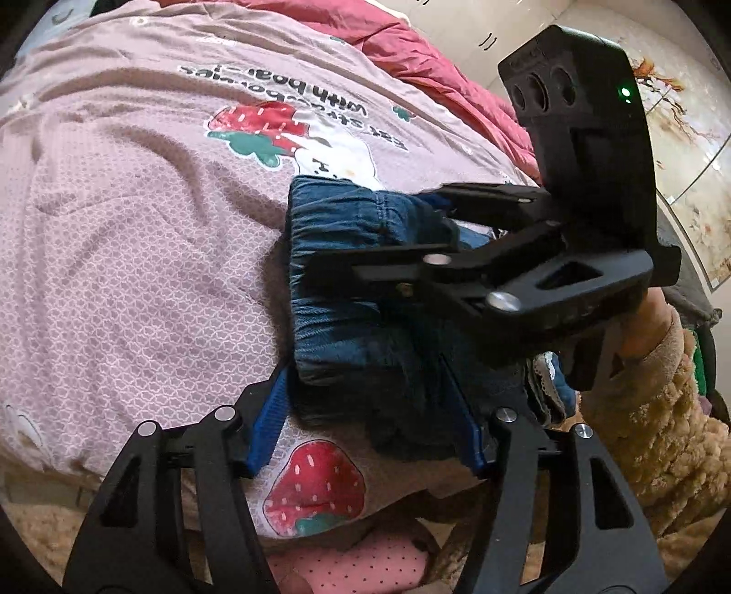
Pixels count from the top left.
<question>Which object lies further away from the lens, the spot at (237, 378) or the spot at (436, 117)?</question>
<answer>My answer is the spot at (436, 117).</answer>
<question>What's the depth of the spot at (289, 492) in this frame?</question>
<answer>9.7 cm or so.</answer>
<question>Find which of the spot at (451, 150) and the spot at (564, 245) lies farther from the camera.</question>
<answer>The more distant is the spot at (451, 150).</answer>
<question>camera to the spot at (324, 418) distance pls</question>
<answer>Somewhere near 11.4 cm.</answer>
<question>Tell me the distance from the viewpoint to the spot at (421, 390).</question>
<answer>It's roughly 10.2 cm from the lens.</answer>
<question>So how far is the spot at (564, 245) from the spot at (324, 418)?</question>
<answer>About 11.6 cm.</answer>
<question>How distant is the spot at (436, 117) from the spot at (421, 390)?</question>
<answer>~58.3 cm</answer>
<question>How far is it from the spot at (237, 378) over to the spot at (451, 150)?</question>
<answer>It's about 46.2 cm.</answer>
